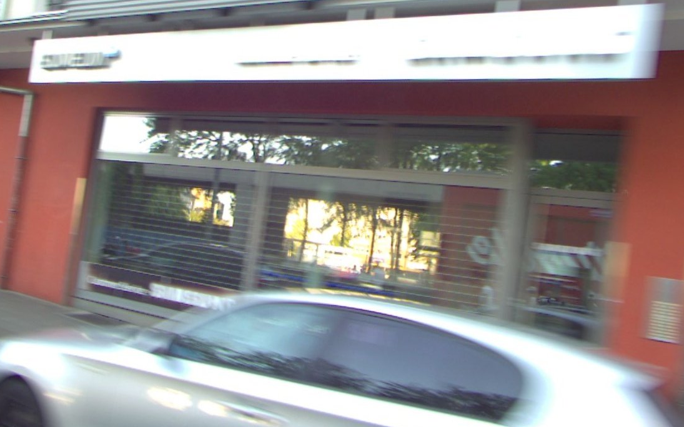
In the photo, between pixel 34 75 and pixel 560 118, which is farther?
pixel 34 75

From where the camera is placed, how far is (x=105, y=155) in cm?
944

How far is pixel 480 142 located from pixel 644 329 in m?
3.14

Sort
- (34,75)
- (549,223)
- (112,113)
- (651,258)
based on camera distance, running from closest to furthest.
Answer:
1. (651,258)
2. (34,75)
3. (112,113)
4. (549,223)

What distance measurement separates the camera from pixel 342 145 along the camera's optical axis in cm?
846

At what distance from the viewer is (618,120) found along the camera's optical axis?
689 centimetres

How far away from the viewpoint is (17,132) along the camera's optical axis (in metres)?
10.2

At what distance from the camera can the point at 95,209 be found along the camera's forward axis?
9.61 metres

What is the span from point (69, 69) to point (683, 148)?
726 cm

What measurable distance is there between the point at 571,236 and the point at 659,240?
18.7 ft

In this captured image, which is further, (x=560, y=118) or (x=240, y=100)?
(x=240, y=100)

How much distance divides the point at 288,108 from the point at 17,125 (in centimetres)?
535

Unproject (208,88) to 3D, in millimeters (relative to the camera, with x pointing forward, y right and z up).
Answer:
(8640, -1917, 1708)

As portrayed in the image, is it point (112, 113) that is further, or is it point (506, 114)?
point (112, 113)

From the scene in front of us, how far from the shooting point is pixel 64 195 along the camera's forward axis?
9.49 meters

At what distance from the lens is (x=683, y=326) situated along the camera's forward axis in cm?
629

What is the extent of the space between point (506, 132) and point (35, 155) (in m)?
7.43

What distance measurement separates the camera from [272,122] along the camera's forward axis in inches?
328

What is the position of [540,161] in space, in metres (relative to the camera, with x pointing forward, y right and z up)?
(9.38, 2.81, 0.71)

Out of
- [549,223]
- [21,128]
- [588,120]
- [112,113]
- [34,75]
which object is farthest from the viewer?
[549,223]

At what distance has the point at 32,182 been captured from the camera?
9.81 meters

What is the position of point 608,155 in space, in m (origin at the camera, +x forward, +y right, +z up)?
(8.79, 3.48, 0.73)

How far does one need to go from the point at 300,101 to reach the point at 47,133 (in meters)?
4.73
